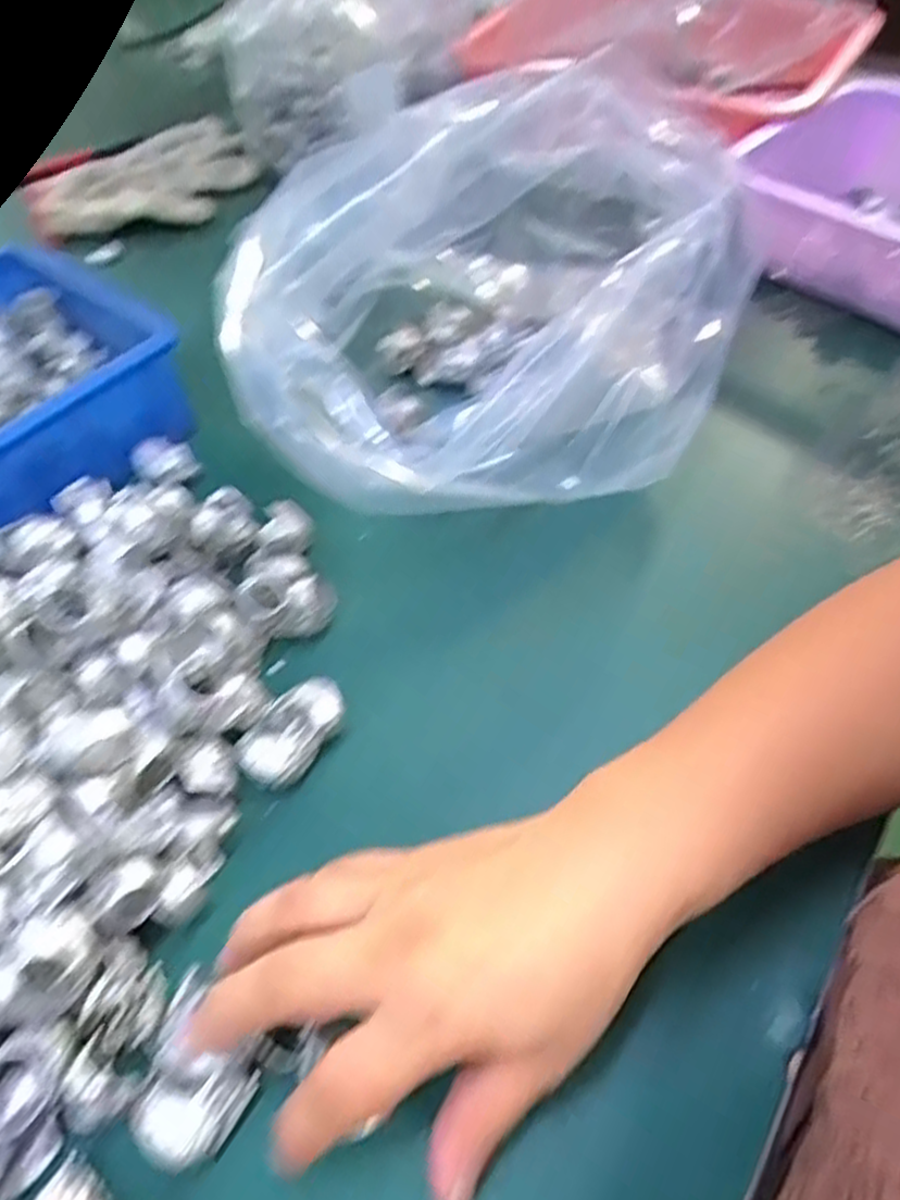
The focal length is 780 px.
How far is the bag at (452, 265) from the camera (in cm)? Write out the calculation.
Edge pixels: (214, 288), (754, 288)
Real size ≈ 29.0 cm
Size in the image = 754 − 214 = 540 px
Distance from the camera = focal length × real size ÷ size in the image = 780 × 29.0 ÷ 540 = 41.9 cm
